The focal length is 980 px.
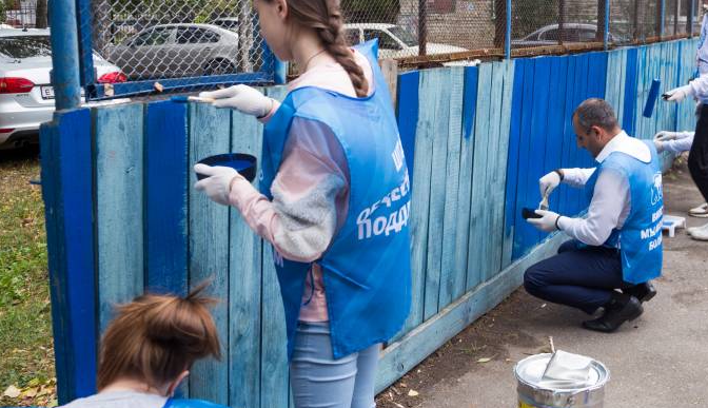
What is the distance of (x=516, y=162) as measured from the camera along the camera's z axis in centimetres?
617

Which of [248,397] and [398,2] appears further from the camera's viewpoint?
[398,2]

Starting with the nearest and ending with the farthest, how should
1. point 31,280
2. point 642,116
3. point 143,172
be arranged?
point 143,172 → point 31,280 → point 642,116

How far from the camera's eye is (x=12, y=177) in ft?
36.9

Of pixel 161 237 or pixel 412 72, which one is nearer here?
pixel 161 237

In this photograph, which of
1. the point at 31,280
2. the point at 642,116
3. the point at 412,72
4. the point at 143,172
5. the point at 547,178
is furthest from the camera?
the point at 642,116

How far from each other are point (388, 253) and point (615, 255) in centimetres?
322

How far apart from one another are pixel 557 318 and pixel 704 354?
983 millimetres

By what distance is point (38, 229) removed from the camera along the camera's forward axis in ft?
28.2

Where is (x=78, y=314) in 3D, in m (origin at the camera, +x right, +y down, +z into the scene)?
(-0.79, 0.32, 2.91)

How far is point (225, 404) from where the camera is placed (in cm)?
362

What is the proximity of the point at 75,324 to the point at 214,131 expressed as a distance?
831 mm

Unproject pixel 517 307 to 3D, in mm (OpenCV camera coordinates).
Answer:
(1041, 657, 6170)

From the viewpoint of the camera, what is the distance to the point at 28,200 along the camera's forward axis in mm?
9860

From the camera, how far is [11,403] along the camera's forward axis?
490cm

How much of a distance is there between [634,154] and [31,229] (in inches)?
213

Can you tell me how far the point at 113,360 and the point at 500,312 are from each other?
413 cm

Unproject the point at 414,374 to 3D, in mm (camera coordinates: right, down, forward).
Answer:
(313, 882, 5042)

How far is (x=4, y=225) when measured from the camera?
8.83 metres

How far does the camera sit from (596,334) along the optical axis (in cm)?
560

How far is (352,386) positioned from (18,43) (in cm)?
1050

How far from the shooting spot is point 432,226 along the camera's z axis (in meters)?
5.10
